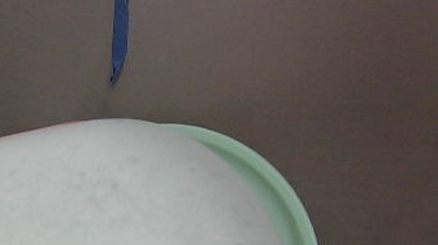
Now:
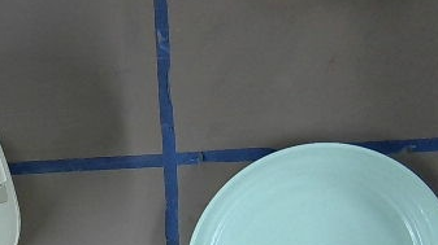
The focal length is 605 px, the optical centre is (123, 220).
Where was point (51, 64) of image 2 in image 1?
[374, 127]
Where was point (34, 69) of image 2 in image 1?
[350, 131]
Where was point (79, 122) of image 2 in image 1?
[402, 207]
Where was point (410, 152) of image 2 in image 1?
out of view
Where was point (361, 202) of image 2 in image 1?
out of view
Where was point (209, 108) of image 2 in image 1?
out of view
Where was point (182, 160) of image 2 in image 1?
out of view
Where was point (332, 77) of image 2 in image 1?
out of view
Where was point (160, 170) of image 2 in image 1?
out of view
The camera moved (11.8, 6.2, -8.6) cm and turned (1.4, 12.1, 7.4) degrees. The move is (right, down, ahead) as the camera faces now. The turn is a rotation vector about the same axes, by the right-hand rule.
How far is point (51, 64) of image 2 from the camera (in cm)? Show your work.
Match in image 1: (374, 127)
Lens distortion: small
Without the rotation = (374, 127) rotated by (-1.4, -12.1, -7.4) degrees = (222, 125)
Disparity in x = 222 - 51 = 171 px
Pixels from centre = 222 - 123 = 99 px
Depth = (focal length * move right - pixels from centre * move ahead) / disparity = (605 * 11.8 - 99 * (-8.6)) / 171 = (7139 - (-851.4)) / 171 = 7990.4 / 171 = 46.7 cm
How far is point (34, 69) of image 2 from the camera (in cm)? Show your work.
Match in image 1: (350, 131)
Lens distortion: small
Without the rotation = (350, 131) rotated by (-1.4, -12.1, -7.4) degrees = (201, 131)
Disparity in x = 201 - 34 = 167 px
Pixels from centre = 201 - 123 = 78 px
Depth = (focal length * move right - pixels from centre * move ahead) / disparity = (605 * 11.8 - 78 * (-8.6)) / 167 = (7139 - (-670.8)) / 167 = 7809.8 / 167 = 46.8 cm
